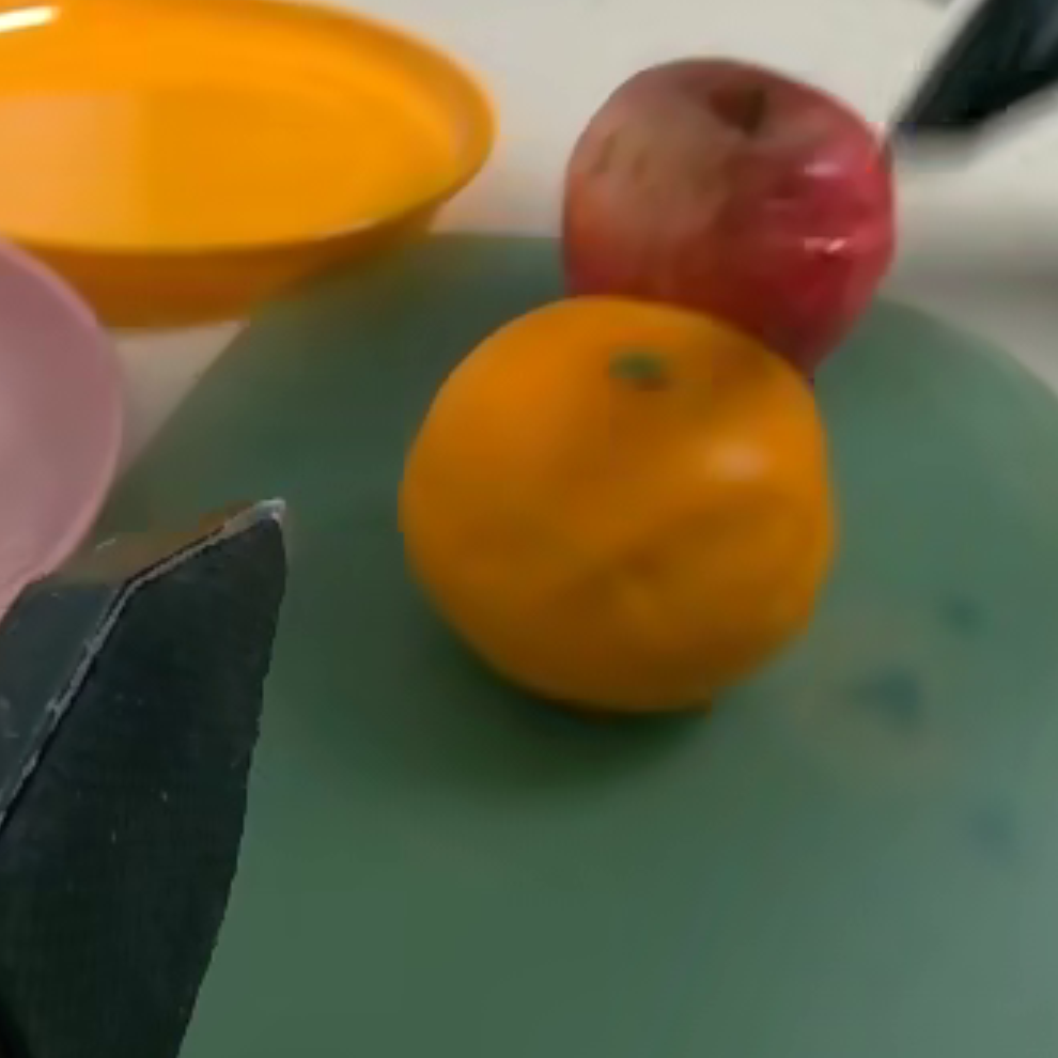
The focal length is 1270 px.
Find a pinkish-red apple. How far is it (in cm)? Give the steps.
Pixel: (729, 206)
Endpoints: (576, 150), (889, 255)
Size in pixels = √((889 − 576)² + (255 − 150)²) = 330 px
Physical size ≈ 7.4 cm
Distance = focal length × physical size ÷ size in pixels = 1270 × 7.4 ÷ 330 = 28.5 cm
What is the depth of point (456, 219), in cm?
37.2
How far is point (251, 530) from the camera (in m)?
0.094
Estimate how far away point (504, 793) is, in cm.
20.3
